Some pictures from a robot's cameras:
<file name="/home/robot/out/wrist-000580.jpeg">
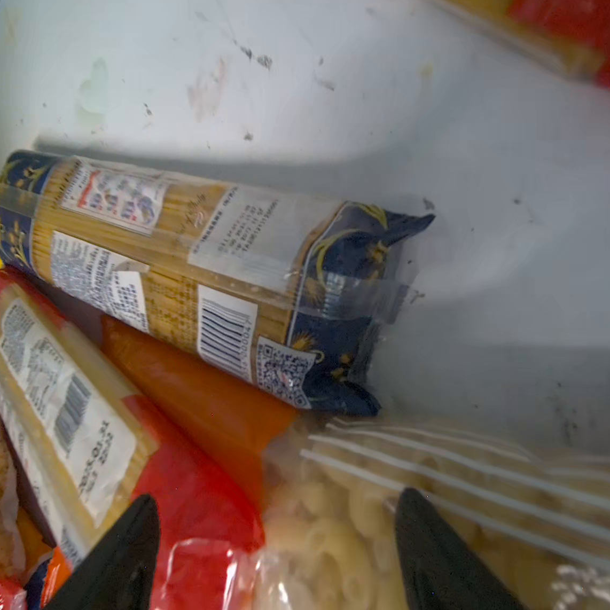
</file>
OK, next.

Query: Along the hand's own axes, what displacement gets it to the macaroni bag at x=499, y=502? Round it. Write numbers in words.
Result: Five centimetres to the right, then one centimetre up, then one centimetre back.
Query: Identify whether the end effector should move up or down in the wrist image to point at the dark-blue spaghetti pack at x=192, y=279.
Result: Up.
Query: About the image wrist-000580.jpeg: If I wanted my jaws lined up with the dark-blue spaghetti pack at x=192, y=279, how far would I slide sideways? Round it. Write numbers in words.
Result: Three centimetres to the left.
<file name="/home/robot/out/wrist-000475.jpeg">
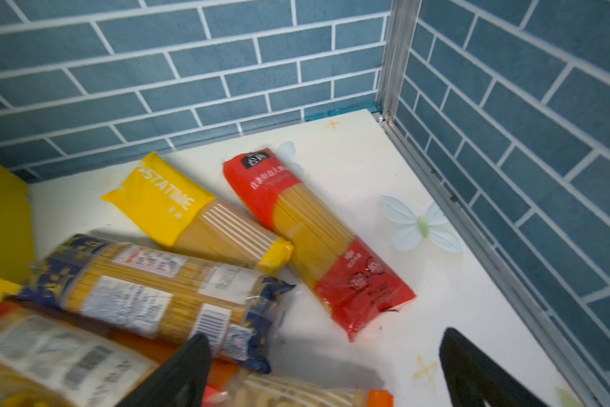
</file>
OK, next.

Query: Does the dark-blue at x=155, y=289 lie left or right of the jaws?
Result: Left.
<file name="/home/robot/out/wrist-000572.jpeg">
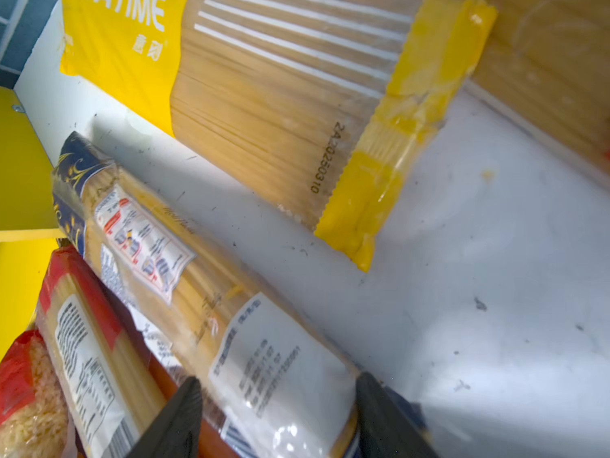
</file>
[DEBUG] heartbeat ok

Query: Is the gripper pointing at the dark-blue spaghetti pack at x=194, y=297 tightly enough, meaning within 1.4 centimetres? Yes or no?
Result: No.
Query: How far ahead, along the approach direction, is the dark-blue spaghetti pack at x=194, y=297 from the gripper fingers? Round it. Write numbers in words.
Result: Three centimetres.
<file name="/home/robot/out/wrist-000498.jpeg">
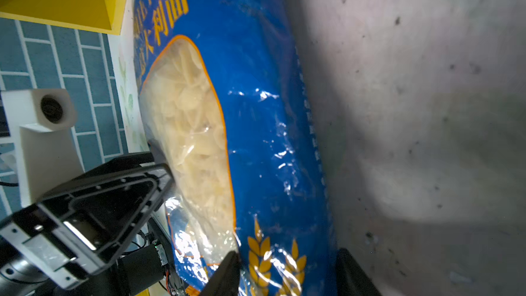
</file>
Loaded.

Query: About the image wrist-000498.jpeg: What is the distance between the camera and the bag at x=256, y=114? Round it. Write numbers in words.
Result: Eight centimetres.
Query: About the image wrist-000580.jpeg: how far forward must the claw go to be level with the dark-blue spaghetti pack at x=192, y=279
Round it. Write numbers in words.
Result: Seven centimetres.
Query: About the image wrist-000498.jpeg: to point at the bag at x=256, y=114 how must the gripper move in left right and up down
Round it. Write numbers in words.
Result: One centimetre to the left, then six centimetres up.
